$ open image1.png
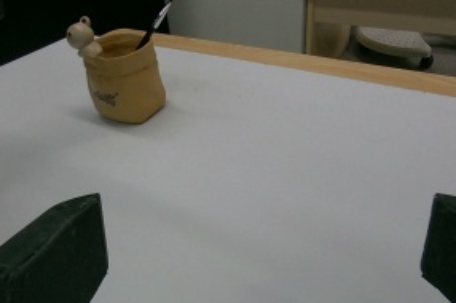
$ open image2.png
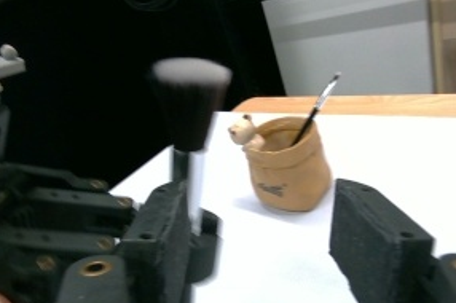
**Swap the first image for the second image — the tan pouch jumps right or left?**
right

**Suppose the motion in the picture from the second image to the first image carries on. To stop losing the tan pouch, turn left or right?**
left

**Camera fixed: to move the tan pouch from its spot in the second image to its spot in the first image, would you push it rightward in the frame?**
no

